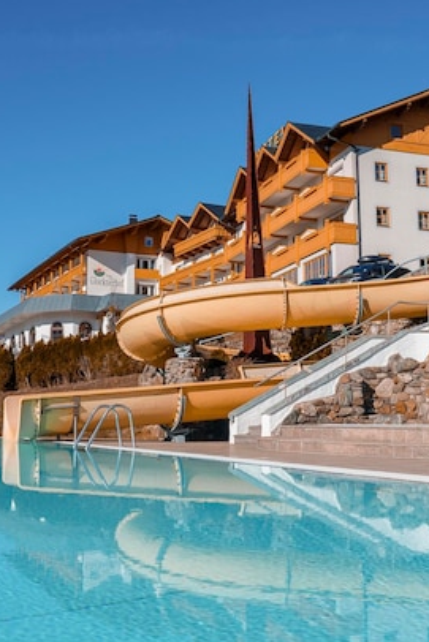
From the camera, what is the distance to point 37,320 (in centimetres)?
5220

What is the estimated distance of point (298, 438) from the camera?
15.8m

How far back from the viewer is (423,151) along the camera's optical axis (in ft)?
120

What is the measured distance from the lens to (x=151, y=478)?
12.6 meters

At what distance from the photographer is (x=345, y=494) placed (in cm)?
1009

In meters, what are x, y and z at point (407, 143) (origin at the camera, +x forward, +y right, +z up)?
(36.10, 8.35, 7.70)

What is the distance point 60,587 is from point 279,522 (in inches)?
126

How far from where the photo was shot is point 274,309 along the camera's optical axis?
2015cm

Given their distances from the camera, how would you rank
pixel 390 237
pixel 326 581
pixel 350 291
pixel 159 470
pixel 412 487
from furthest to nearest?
1. pixel 390 237
2. pixel 350 291
3. pixel 159 470
4. pixel 412 487
5. pixel 326 581

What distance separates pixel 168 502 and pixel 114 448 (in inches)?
347

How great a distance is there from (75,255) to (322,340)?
34647 mm

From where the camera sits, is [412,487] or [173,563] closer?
[173,563]

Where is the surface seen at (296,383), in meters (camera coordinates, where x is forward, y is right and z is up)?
(18.11, 1.81, -1.38)

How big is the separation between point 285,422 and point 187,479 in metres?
5.36

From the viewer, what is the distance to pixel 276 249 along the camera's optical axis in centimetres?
3945

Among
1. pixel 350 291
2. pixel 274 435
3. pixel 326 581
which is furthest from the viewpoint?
pixel 350 291

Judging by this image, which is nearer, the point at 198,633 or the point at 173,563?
the point at 198,633

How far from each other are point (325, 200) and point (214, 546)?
90.9 feet

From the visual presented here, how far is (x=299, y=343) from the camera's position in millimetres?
24918

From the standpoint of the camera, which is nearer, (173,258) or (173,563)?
(173,563)

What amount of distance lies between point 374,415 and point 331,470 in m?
5.84

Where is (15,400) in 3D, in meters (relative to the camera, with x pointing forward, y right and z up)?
(20.47, -5.04, -2.02)

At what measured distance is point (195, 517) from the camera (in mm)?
8718
